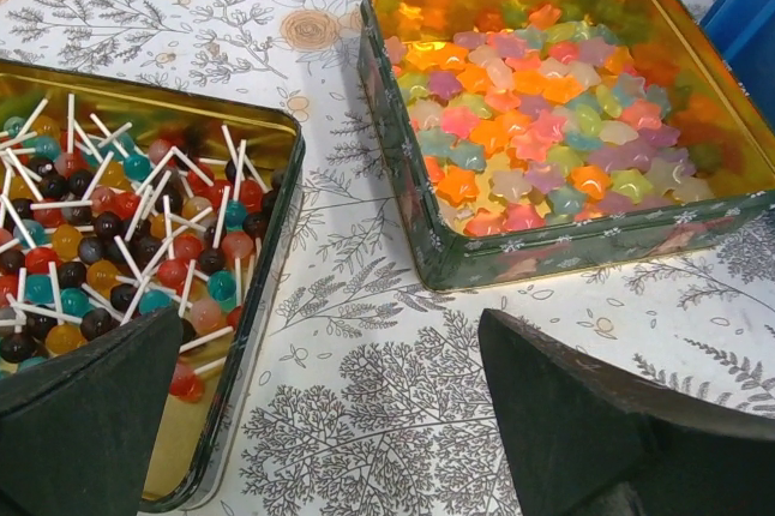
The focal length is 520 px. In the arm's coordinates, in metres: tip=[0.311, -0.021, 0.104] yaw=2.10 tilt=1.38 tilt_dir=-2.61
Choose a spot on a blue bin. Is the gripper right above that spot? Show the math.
Blue bin: at (769, 23)
Spot straight below the gripper: (324, 400)
Error right in the picture ≈ 0.221 m
Error up in the picture ≈ 0.171 m
Picture right, in the arm's axes = (cos(yaw), sin(yaw)) = (cos(2.10), sin(2.10)) = (-0.505, 0.863)
Picture up, in the arm's axes = (-sin(yaw), cos(yaw)) = (-0.863, -0.505)
Move = error right · picture right + error up · picture up = 0.221 · (-0.505, 0.863) + 0.171 · (-0.863, -0.505) = (-0.259, 0.104) m
Goal = tip + move = (0.311, -0.021) + (-0.259, 0.104) = (0.052, 0.083) m
Length of the move = √((-0.259)² + 0.104²) = 0.279 m
Lined up (within 0.02 m)? 0.279 ≥ 0.02, so no
